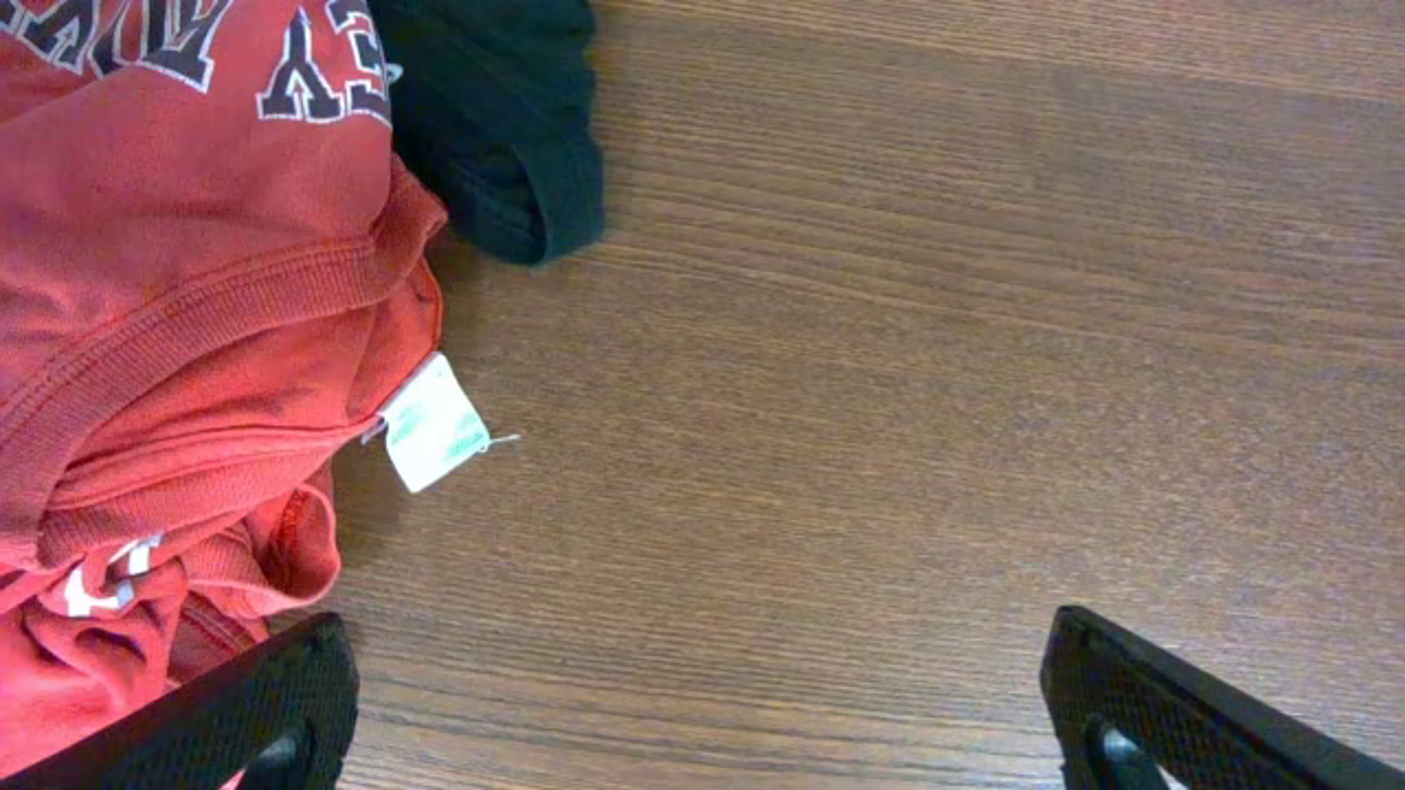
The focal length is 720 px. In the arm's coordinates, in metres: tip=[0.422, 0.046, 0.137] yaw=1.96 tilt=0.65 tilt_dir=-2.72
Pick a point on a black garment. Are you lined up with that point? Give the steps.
Black garment: pixel (495, 110)
Going straight down, the gripper lands at: (709, 580)
Offset right in the image ≈ -0.072 m
Offset up in the image ≈ 0.154 m
Image right, in the arm's axes = (cos(yaw), sin(yaw)) = (cos(1.96), sin(1.96)) = (-0.379, 0.925)
Image up, in the arm's axes = (-sin(yaw), cos(yaw)) = (-0.925, -0.379)
Move = offset right · image right + offset up · image up = -0.072 · (-0.379, 0.925) + 0.154 · (-0.925, -0.379) = (-0.115, -0.125) m
Target = tip + move = (0.422, 0.046) + (-0.115, -0.125) = (0.307, -0.079) m
Length of the move = √((-0.115)² + (-0.125)²) = 0.170 m
Lined up (within 0.02 m)? 0.170 ≥ 0.02, so no
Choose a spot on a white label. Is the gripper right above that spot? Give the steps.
White label: pixel (435, 422)
Going straight down, the gripper lands at: (709, 580)
Offset right in the image ≈ -0.093 m
Offset up in the image ≈ 0.052 m
Image right, in the arm's axes = (cos(yaw), sin(yaw)) = (cos(1.96), sin(1.96)) = (-0.379, 0.925)
Image up, in the arm's axes = (-sin(yaw), cos(yaw)) = (-0.925, -0.379)
Move = offset right · image right + offset up · image up = -0.093 · (-0.379, 0.925) + 0.052 · (-0.925, -0.379) = (-0.013, -0.106) m
Target = tip + move = (0.422, 0.046) + (-0.013, -0.106) = (0.409, -0.060) m
Length of the move = √((-0.013)² + (-0.106)²) = 0.107 m
Lined up (within 0.02 m)? 0.107 ≥ 0.02, so no
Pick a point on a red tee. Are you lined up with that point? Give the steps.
Red tee: pixel (178, 286)
Going straight down, the gripper lands at: (709, 580)
Offset right in the image ≈ -0.140 m
Offset up in the image ≈ 0.078 m
Image right, in the arm's axes = (cos(yaw), sin(yaw)) = (cos(1.96), sin(1.96)) = (-0.379, 0.925)
Image up, in the arm's axes = (-sin(yaw), cos(yaw)) = (-0.925, -0.379)
Move = offset right · image right + offset up · image up = -0.140 · (-0.379, 0.925) + 0.078 · (-0.925, -0.379) = (-0.019, -0.159) m
Target = tip + move = (0.422, 0.046) + (-0.019, -0.159) = (0.403, -0.113) m
Length of the move = √((-0.019)² + (-0.159)²) = 0.160 m
Lined up (within 0.02 m)? 0.160 ≥ 0.02, so no
